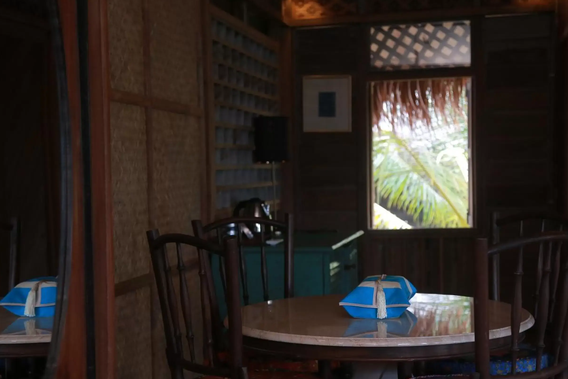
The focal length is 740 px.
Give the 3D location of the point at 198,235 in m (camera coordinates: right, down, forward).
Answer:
(-0.32, 0.17, 2.74)

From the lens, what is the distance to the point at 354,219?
569 cm

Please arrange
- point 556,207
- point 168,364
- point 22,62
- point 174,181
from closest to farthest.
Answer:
point 22,62, point 168,364, point 174,181, point 556,207

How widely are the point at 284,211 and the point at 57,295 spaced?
4.20 metres

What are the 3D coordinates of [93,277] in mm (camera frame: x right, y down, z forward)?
(-434, 200, 1671)

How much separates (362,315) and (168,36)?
1.76 metres

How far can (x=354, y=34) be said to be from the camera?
567cm

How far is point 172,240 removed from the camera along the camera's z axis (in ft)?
7.53

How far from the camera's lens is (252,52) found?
4.99 meters

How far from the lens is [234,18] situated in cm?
446

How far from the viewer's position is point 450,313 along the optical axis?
2.38 meters

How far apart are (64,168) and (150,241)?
0.79 meters

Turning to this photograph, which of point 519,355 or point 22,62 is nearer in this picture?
point 22,62

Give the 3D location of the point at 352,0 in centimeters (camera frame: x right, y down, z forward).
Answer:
(52, -144, 563)

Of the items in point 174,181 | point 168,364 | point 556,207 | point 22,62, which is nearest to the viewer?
point 22,62

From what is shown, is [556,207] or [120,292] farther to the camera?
[556,207]

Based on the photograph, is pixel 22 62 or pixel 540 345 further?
pixel 540 345

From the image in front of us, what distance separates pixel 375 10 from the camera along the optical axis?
5.61 m

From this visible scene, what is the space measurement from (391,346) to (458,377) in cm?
52

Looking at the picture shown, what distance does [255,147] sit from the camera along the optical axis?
4922mm

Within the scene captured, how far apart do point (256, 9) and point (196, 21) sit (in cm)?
127

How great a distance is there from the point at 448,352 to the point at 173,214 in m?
1.75

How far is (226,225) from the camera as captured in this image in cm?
349
